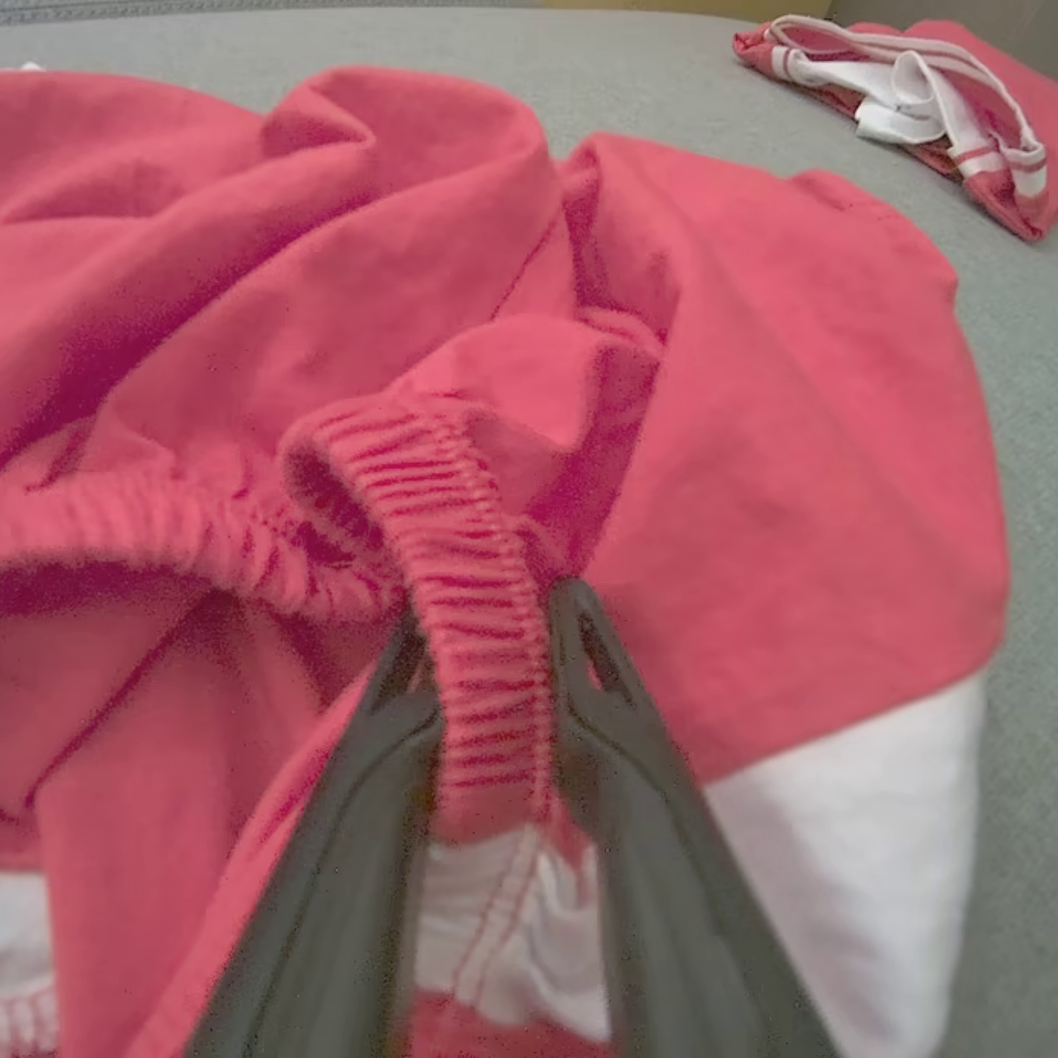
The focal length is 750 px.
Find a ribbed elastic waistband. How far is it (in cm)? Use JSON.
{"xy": [469, 632], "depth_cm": 8.6}
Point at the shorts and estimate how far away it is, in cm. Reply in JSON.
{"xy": [133, 295], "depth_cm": 11.4}
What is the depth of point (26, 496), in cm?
9.4
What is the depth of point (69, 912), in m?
0.089
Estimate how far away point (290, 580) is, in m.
0.098
